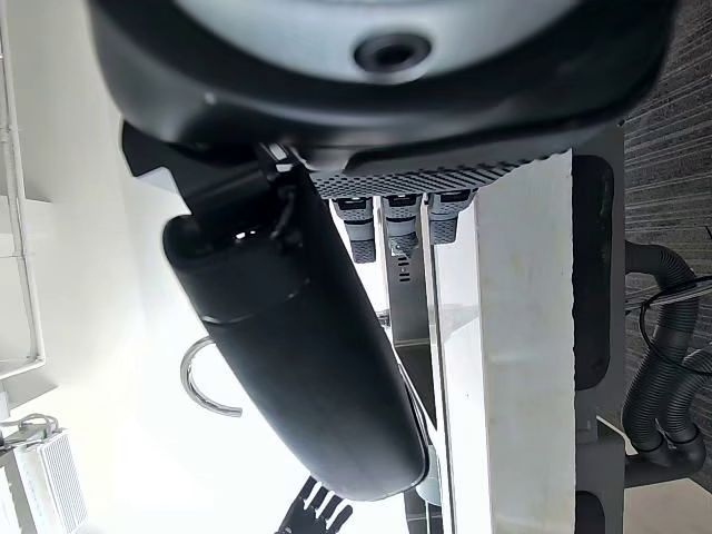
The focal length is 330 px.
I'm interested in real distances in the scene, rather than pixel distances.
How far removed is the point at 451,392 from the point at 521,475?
7.8cm

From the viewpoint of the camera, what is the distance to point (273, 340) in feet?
0.22

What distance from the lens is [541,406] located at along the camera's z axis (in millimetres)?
224

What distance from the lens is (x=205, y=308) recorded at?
0.06m

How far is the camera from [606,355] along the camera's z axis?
33.2cm

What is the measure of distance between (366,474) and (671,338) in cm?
60.0

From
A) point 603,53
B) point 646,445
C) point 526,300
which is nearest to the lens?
point 603,53

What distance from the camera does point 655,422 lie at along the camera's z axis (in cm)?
51.4

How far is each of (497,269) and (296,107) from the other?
7.58 inches

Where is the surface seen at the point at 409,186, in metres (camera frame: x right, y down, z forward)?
(0.017, -0.028, 0.101)

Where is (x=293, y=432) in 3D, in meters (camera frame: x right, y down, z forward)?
(-0.014, 0.036, 0.080)

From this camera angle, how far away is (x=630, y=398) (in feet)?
1.72

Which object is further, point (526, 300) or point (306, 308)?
point (526, 300)

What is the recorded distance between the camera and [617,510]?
0.36m

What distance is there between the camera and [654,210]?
2.925ft

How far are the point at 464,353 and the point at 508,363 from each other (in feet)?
0.12

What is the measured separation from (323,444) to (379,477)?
20 millimetres

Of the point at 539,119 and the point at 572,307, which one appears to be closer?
the point at 539,119

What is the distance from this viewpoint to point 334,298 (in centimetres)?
6.7

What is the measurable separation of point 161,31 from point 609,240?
1.234ft

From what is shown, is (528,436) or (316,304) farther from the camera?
(528,436)

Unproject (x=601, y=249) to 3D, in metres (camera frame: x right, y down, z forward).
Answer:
(0.231, -0.028, 0.313)

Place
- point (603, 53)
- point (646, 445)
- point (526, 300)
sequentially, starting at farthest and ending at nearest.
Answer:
point (646, 445) > point (526, 300) > point (603, 53)
